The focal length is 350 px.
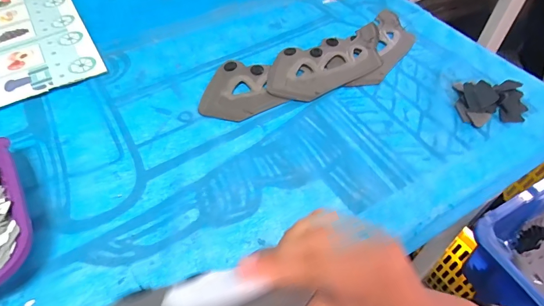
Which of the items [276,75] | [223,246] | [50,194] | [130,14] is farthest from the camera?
[130,14]

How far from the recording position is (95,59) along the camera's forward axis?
55.1 centimetres

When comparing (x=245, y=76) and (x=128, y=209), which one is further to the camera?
(x=245, y=76)

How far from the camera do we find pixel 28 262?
33.7 centimetres

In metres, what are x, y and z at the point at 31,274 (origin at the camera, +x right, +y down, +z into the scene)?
(-0.228, 0.115, 0.331)

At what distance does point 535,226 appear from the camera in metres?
0.685

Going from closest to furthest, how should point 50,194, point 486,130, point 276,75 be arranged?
point 50,194 → point 486,130 → point 276,75

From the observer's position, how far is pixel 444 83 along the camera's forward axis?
1.630 feet

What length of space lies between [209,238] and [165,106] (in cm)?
21.8

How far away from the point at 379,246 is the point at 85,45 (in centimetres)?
57.2

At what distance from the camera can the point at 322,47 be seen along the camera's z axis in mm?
555

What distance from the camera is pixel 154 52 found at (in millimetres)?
571

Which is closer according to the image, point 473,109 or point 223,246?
point 223,246

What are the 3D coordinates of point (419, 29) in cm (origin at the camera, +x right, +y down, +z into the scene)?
(25.5, -21.3, 60.5)

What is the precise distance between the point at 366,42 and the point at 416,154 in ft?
0.739

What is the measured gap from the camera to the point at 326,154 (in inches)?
16.52

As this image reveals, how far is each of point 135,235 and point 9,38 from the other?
1.614ft

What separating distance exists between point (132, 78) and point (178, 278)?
0.332 m

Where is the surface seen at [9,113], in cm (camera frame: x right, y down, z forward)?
(-36.3, -5.5, 48.3)

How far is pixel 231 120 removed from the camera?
463mm

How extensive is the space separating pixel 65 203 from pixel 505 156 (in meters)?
0.507

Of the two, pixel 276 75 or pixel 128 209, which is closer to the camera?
pixel 128 209

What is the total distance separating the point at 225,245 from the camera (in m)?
0.347
